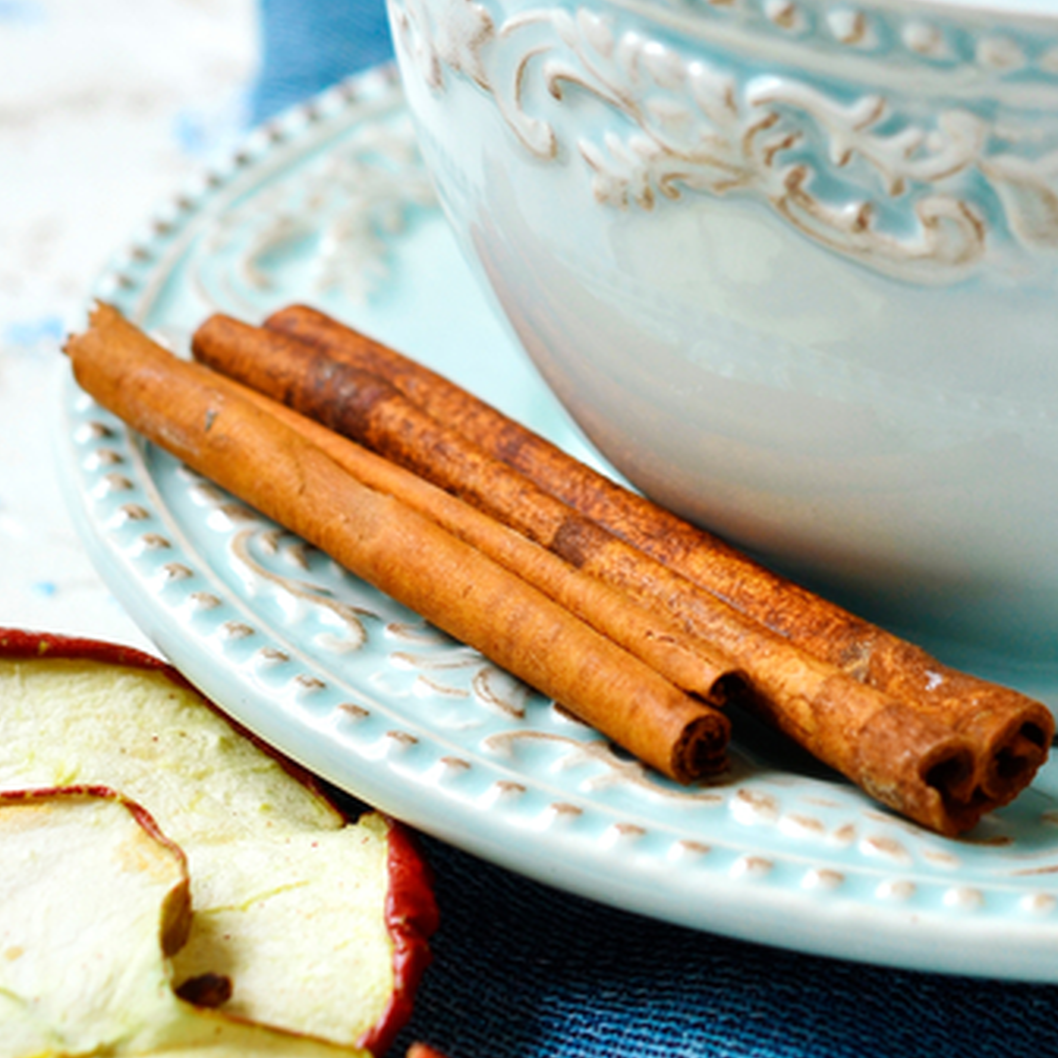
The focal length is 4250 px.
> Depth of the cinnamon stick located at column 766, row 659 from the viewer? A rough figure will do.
Estimated at 31 cm.
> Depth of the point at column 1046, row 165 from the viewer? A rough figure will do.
Estimated at 30 cm.
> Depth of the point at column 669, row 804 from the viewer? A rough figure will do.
Estimated at 30 cm.
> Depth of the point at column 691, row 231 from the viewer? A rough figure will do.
Estimated at 31 cm.
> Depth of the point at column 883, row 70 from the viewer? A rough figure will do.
Estimated at 30 cm.
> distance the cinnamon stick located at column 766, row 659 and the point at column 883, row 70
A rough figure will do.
5 cm or so.
